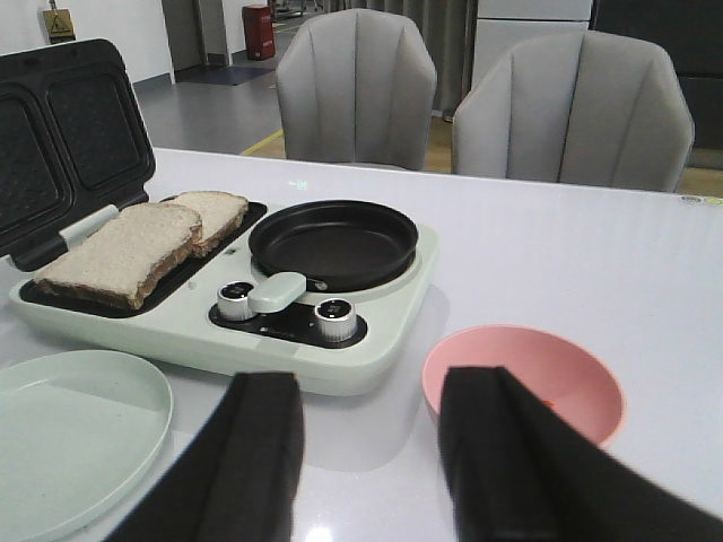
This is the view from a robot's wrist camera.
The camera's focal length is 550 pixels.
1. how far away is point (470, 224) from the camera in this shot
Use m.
About 0.740 metres
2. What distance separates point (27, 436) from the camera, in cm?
About 41.6 centimetres
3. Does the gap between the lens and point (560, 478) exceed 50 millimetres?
Yes
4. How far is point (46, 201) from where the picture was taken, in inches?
About 21.6 inches
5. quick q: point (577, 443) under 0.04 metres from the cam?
No
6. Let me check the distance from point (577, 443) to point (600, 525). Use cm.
About 1.8 centimetres
